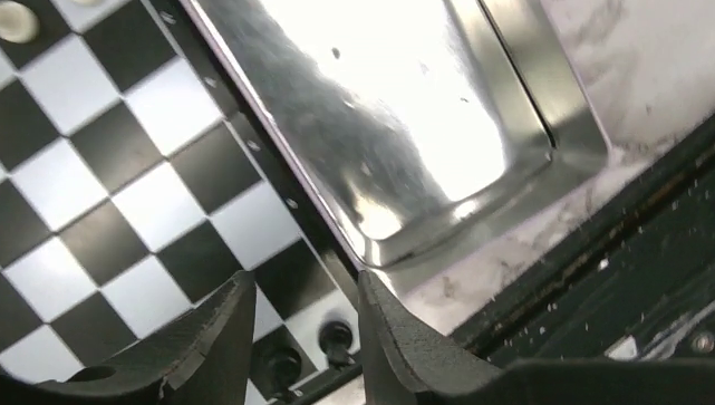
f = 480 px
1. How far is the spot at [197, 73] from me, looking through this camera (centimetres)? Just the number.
21
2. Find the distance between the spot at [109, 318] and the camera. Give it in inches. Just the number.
9
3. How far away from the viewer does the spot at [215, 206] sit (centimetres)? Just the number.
22
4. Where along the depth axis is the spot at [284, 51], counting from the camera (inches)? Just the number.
9
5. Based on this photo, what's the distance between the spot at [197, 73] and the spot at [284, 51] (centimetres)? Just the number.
4
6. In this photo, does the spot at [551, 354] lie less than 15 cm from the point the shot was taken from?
No
